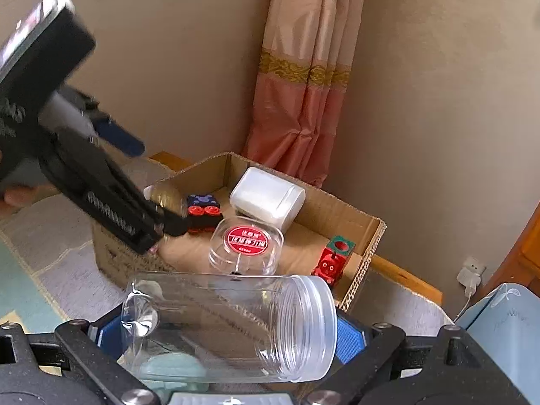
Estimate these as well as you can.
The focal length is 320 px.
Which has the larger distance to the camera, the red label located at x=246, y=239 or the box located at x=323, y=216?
box
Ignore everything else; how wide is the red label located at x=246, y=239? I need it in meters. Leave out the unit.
0.045
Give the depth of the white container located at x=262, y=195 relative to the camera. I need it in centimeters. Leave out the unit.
41.3
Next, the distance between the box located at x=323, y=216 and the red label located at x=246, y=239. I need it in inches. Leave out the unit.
6.0
